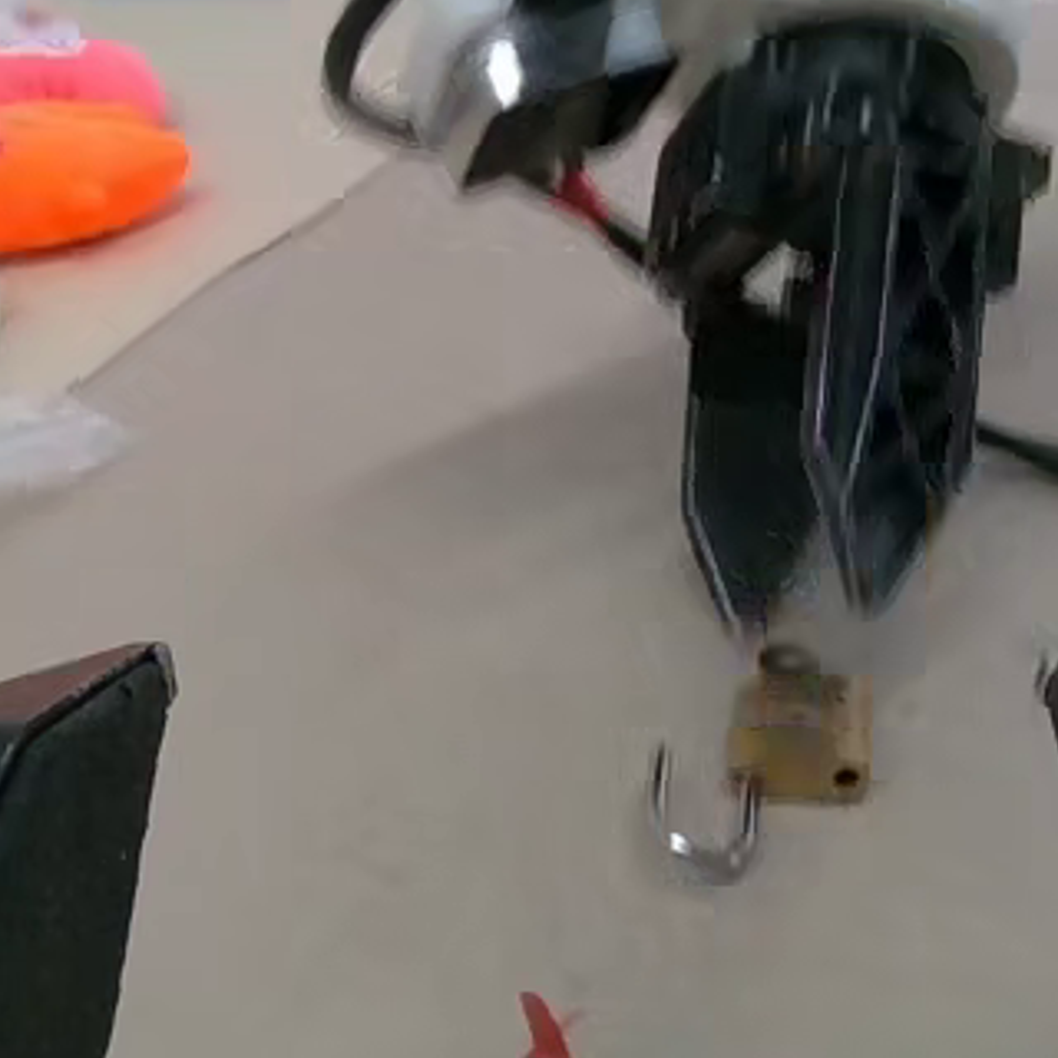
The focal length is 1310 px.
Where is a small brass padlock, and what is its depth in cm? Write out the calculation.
Position in the image: (801, 722)
Edges: (732, 724), (867, 724)
Apparent span = 867 - 732 = 135 px
Actual span: about 2.3 cm
Distance = focal length * actual span / apparent span = 1310 * 2.3 / 135 = 22.3 cm
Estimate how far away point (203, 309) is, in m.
0.419
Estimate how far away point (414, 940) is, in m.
0.209
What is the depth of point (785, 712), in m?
0.231
